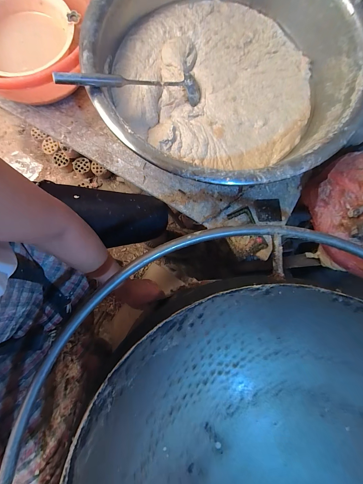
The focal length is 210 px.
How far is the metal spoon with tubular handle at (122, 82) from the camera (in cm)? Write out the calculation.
Opposite edges: (54, 72), (200, 96)
Physical span ≈ 31.9 cm
Span in pixels = √((200 - 54)² + (96 - 72)²) = 148 px
Depth = focal length · physical span / span in pixels = 210 · 31.9 / 148 = 45.3 cm
